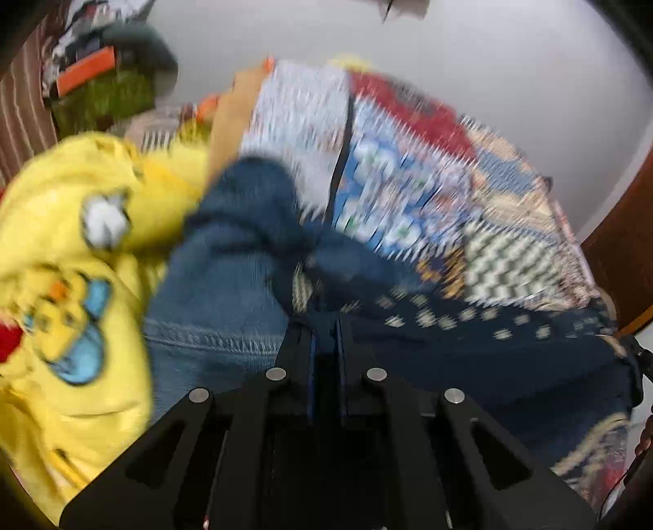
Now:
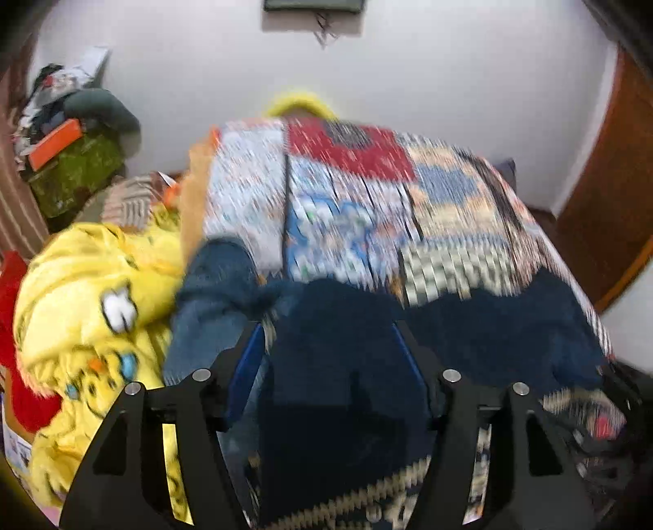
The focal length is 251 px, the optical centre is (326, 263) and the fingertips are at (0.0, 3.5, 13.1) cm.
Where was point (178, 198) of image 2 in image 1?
[215, 111]
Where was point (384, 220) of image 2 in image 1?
[442, 190]
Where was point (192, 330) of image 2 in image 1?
[199, 266]
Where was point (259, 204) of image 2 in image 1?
[316, 132]
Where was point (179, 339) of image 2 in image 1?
[178, 277]
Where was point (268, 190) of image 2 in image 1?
[329, 120]
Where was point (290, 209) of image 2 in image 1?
[348, 147]
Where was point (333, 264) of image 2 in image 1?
[384, 223]
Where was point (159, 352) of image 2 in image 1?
[146, 289]
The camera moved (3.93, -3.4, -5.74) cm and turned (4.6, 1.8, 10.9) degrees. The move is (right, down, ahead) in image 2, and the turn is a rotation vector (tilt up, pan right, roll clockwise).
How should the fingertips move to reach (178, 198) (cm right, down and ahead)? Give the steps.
Same point in image 1: (215, 111)
Lens distortion: too large to triangulate
Estimated depth: about 26.9 cm
Right of the camera: about -18.6 cm
Down from the camera: about -8.2 cm
From the fingertips = (right, down, depth) - fingertips = (-18.6, -8.2, 26.9) - (0.0, 3.5, 13.1) = (-18.6, -11.7, 13.8) cm
Would the fingertips close on that exact spot? no
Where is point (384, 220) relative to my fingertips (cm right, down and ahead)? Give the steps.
Same point in image 1: (442, 190)
Lens distortion: too large to triangulate
Estimated depth: about 36.5 cm
Right of the camera: about 8.6 cm
Down from the camera: about -6.4 cm
From the fingertips = (right, down, depth) - fingertips = (8.6, -6.4, 36.5) - (0.0, 3.5, 13.1) = (8.6, -9.9, 23.4) cm
Would the fingertips close on that exact spot? no
